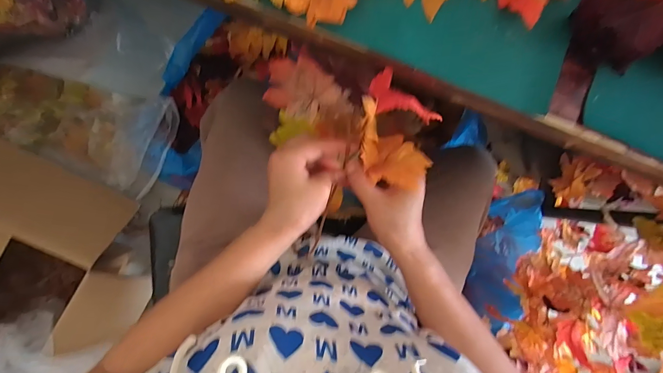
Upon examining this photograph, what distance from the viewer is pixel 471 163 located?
0.59m

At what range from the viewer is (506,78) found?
1.160 feet

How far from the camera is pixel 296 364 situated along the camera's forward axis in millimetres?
238

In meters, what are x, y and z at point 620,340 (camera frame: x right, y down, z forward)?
(0.504, 0.269, 0.590)

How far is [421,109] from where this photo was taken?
344 millimetres

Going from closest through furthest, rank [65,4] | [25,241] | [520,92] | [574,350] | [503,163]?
[520,92], [574,350], [25,241], [65,4], [503,163]

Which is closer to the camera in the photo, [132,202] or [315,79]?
[315,79]

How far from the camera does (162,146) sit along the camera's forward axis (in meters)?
0.79

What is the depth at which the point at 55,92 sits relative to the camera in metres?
0.87

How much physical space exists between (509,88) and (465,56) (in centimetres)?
5.7

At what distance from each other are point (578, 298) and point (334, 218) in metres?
0.51

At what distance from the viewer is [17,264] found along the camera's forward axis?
910 millimetres

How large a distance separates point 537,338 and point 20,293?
1332mm

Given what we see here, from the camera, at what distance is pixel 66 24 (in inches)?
35.12

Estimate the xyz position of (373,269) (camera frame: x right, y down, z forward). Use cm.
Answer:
(5.5, 10.9, 44.4)

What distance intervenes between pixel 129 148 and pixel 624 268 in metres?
1.11

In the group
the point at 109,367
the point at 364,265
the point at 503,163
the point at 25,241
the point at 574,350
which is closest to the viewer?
the point at 109,367

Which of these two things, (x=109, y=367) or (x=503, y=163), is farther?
(x=503, y=163)

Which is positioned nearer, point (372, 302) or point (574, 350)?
point (372, 302)

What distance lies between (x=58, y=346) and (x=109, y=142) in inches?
17.76

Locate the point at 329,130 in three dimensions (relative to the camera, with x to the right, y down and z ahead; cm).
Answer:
(-0.3, -6.9, 41.6)

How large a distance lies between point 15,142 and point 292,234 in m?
0.85

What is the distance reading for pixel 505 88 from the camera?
1.160ft
